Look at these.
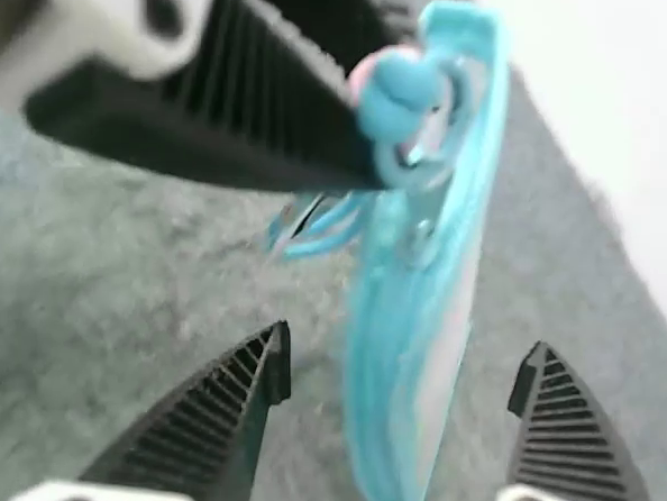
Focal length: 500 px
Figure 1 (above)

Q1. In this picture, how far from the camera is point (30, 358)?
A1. 22.0 centimeters

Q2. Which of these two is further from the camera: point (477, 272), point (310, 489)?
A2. point (477, 272)

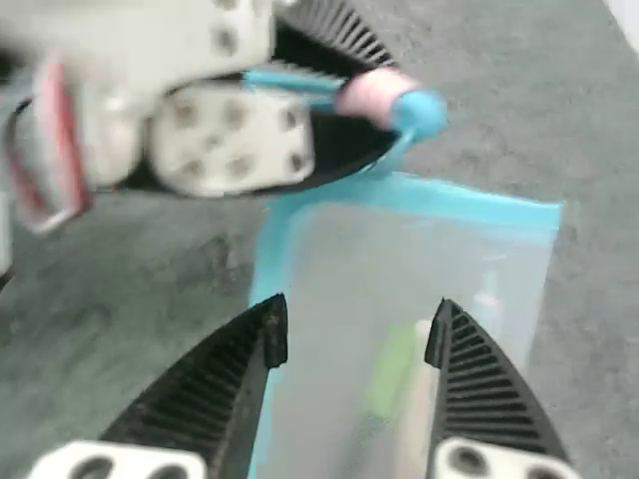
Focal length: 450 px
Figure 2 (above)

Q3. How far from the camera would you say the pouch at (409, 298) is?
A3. 27.0 centimeters

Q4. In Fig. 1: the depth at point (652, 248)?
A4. 41.3 centimeters

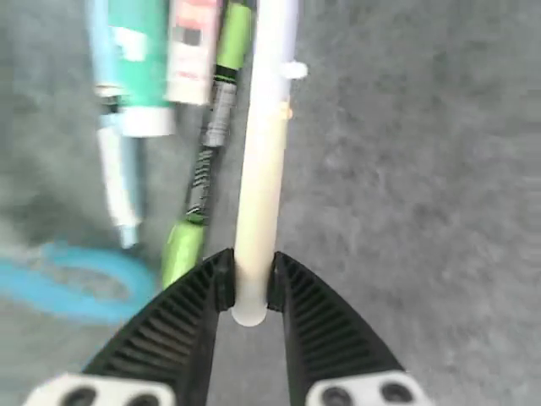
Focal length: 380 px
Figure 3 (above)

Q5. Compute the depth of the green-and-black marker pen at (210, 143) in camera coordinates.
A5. 17.9 centimeters

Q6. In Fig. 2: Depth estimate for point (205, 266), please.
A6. 24.0 centimeters

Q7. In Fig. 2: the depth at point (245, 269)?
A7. 24.6 centimeters

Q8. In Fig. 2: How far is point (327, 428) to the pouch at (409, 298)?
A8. 8.7 centimeters

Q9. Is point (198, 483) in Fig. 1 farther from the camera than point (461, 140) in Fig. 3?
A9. no

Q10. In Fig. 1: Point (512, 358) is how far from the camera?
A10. 33.4 centimeters

